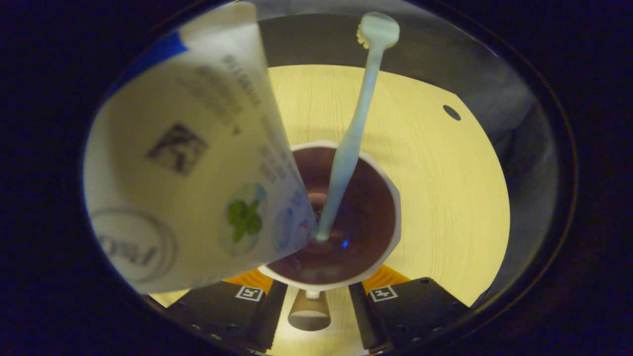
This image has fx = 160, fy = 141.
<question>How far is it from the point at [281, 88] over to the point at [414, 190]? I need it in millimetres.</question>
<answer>~278 millimetres</answer>
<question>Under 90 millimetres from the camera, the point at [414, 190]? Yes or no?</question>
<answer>no</answer>
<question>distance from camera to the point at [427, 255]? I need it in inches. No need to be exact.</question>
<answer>~6 inches</answer>
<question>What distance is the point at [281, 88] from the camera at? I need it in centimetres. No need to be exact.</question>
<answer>~23 centimetres</answer>
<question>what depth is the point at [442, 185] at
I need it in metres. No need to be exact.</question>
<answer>~0.17 metres</answer>
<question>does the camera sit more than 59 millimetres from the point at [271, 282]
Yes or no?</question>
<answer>yes</answer>
